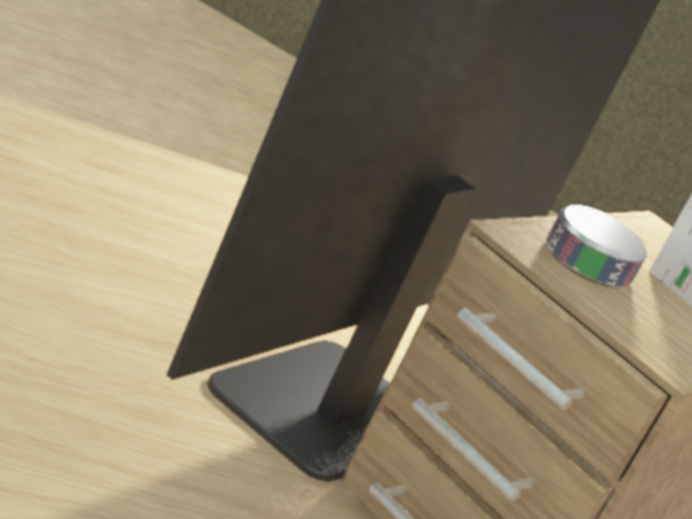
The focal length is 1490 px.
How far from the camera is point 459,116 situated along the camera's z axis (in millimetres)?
1347

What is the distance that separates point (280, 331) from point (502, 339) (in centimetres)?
20.3

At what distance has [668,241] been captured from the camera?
1.336 m

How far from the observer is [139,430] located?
134.8 centimetres

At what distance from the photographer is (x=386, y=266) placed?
1404 mm

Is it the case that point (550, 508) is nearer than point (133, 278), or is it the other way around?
point (550, 508)

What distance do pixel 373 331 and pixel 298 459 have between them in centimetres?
14.1

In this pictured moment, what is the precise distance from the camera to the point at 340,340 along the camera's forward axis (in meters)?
1.645

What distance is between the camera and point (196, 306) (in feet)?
3.931

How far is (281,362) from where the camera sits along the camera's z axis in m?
1.533

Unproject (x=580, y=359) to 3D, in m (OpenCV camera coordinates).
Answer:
(0.189, 0.081, 1.202)

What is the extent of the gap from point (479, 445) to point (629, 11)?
49.7 centimetres

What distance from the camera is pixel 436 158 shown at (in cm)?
136.0

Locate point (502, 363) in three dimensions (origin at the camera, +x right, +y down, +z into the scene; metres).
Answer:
(0.132, 0.088, 1.255)

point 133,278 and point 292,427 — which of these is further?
point 133,278

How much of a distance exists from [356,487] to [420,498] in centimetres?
7.9
